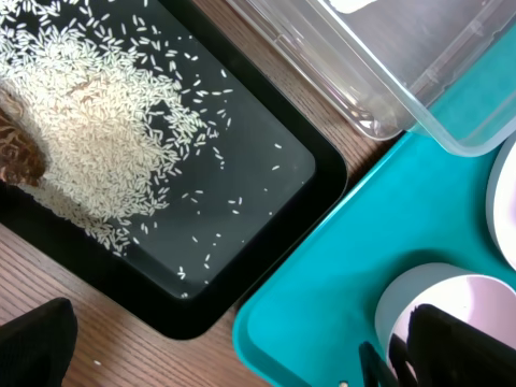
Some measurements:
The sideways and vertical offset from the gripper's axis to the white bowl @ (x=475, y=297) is 208 millimeters to the right and 147 millimeters down.
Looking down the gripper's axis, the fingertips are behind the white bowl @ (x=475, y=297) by 168 millimeters.
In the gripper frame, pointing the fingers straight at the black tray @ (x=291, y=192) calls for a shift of 39 millimeters to the right and 52 millimeters down.
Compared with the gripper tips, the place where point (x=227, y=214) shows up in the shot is higher.
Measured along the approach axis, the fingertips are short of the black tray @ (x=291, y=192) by 185 millimeters.
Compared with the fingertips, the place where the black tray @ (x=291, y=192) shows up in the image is higher.
